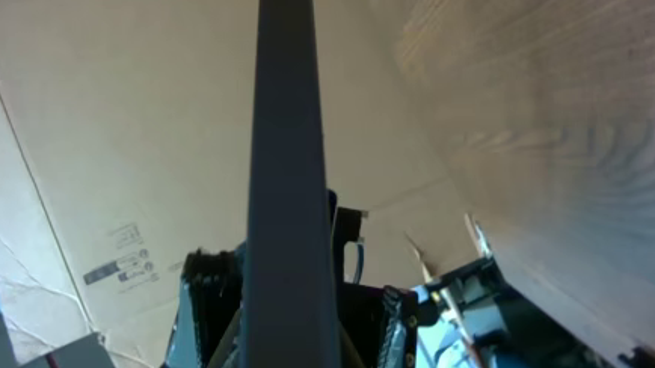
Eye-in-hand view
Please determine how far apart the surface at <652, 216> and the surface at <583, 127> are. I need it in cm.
6.8 cm
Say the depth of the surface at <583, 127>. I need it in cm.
33.3 cm
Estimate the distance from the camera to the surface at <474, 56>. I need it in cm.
45.7 cm
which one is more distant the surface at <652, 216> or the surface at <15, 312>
the surface at <15, 312>
